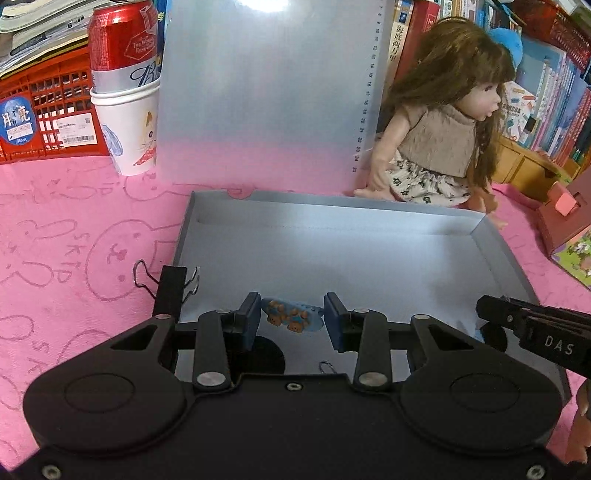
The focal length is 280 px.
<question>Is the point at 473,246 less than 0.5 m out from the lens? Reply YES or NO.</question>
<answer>YES</answer>
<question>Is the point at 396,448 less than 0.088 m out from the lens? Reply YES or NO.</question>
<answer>YES</answer>
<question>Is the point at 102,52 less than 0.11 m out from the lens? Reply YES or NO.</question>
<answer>NO</answer>
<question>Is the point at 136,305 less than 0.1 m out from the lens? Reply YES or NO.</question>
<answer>NO</answer>
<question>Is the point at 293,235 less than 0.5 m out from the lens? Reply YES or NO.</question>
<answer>YES</answer>
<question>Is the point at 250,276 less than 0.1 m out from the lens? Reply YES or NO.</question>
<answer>NO</answer>
